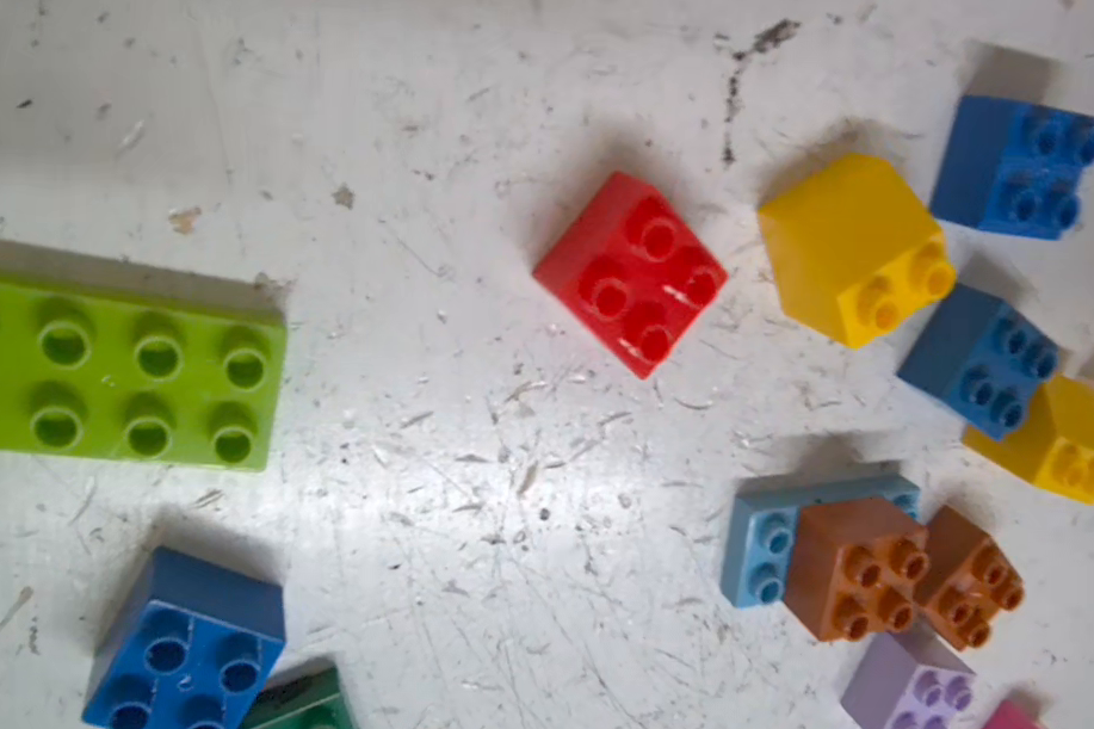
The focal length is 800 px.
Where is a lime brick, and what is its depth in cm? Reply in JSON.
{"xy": [44, 368], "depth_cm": 15.2}
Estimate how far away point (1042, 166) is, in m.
0.210
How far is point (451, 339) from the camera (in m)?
0.190
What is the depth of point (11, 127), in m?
0.146
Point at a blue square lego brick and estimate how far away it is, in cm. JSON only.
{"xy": [187, 655], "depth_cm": 16.7}
